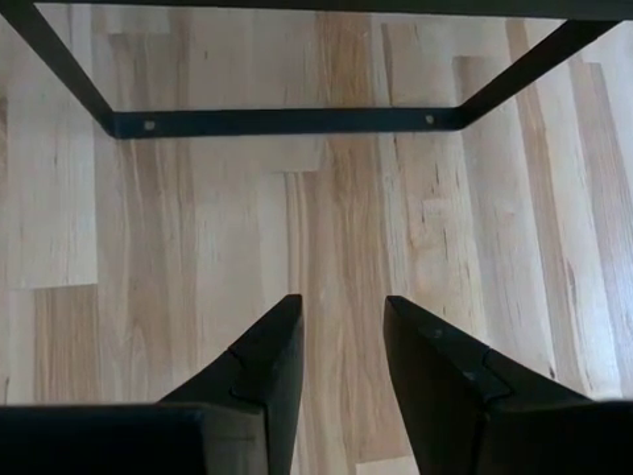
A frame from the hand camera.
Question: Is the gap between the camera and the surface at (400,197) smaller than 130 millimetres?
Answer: No.

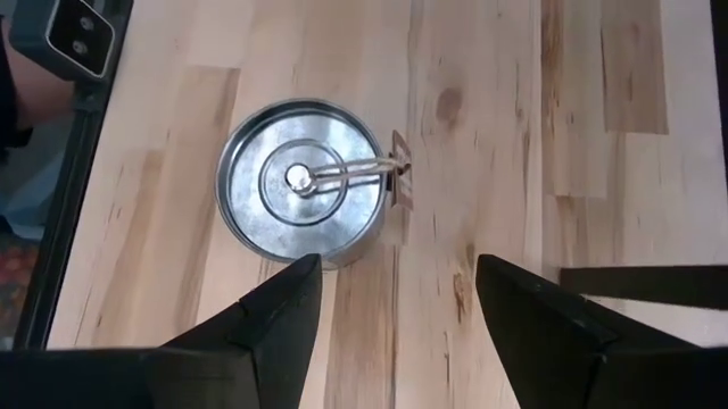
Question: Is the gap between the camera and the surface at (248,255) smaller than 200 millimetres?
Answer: No.

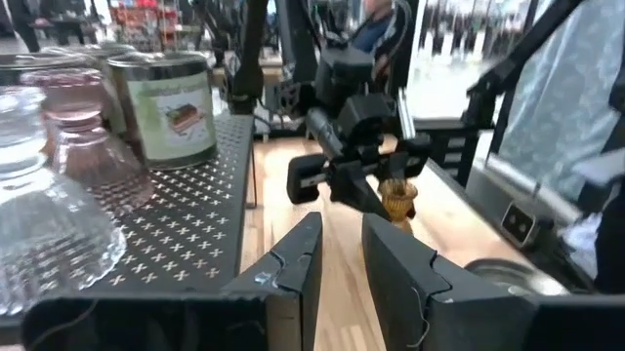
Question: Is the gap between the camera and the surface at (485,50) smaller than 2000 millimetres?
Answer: No.

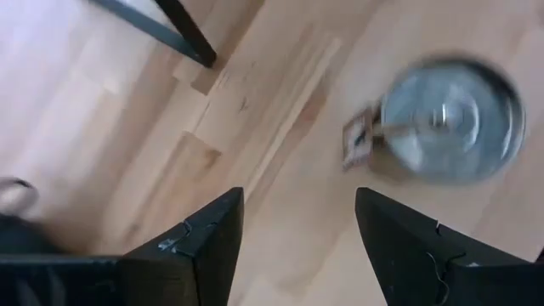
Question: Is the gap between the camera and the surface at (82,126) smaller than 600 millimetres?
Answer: Yes.

